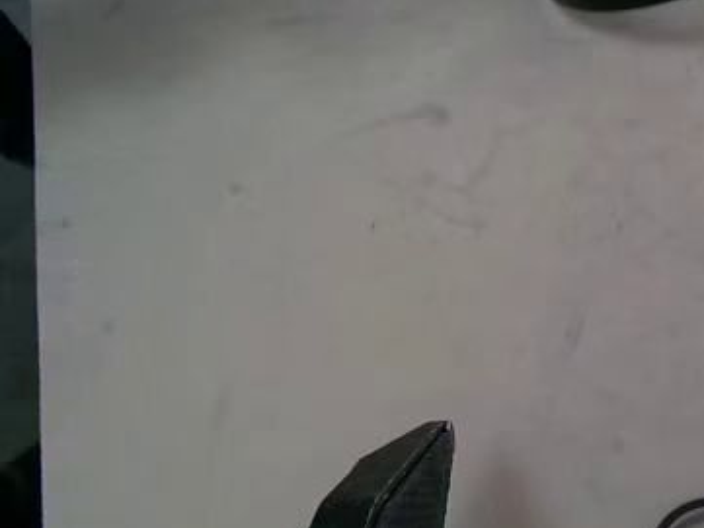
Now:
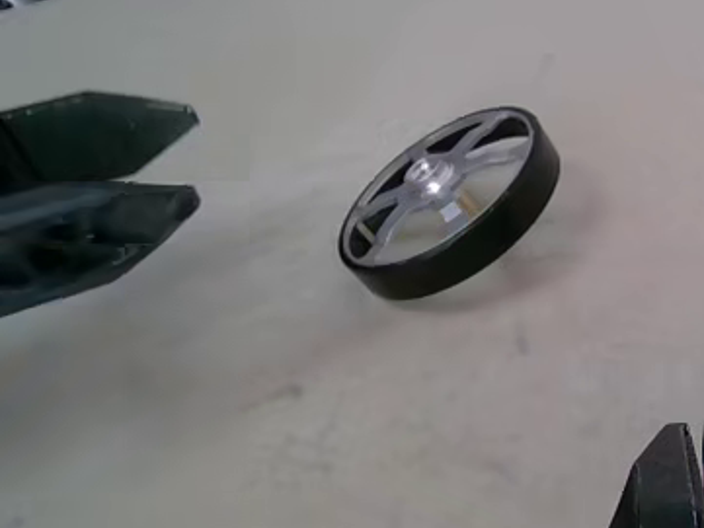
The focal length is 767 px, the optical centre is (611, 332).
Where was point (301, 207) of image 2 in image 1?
out of view
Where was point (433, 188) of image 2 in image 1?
out of view
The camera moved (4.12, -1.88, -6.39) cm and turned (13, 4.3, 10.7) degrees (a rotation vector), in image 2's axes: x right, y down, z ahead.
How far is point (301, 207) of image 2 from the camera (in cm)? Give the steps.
Match in image 1: out of view, so can't triangulate
Depth: about 31.3 cm
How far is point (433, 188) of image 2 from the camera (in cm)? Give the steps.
Match in image 1: out of view, so can't triangulate
Depth: about 26.5 cm
